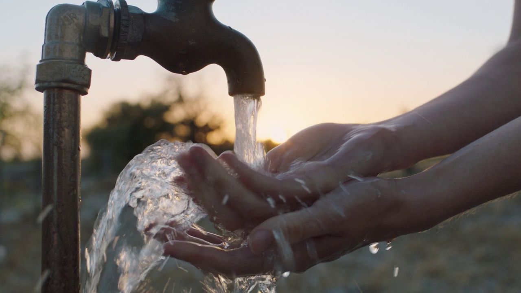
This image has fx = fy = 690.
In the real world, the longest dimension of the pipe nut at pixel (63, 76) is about 4 centimetres.
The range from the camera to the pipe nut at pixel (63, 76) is 47 centimetres.
